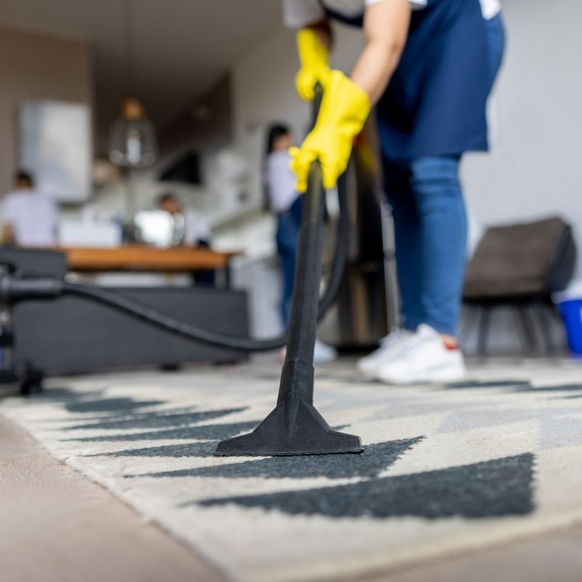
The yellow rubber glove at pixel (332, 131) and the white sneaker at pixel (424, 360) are 68 cm apart.
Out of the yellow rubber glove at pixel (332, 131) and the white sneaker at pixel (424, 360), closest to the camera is the yellow rubber glove.
